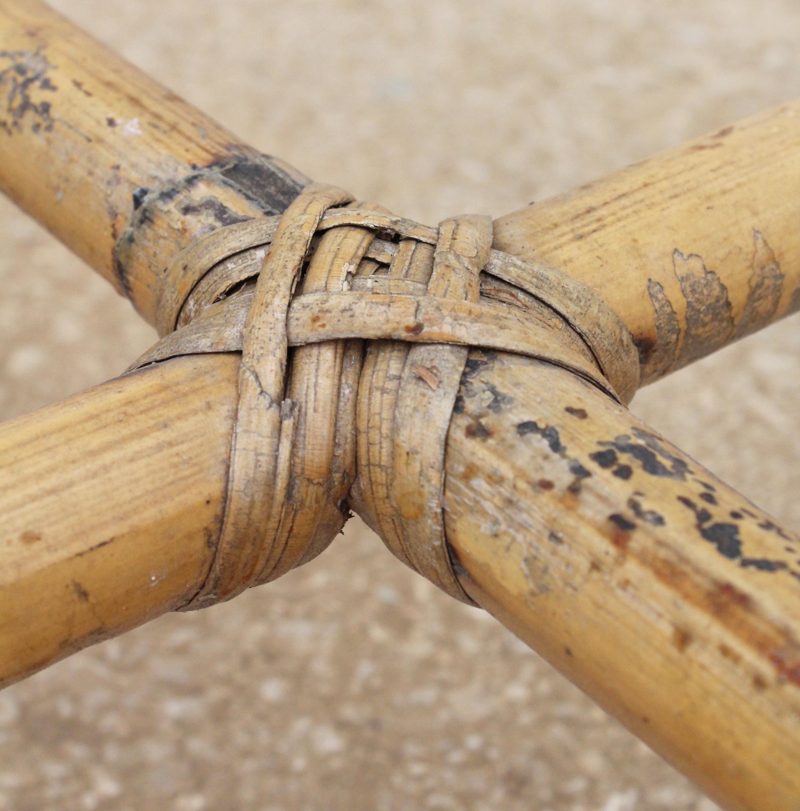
The woven binding wrap — how wide is it in reality? Give it in cm.
Answer:
7.5 cm
How far off is the woven binding wrap from whoever took this picture? Give it in cm.
Answer:
24.0 cm
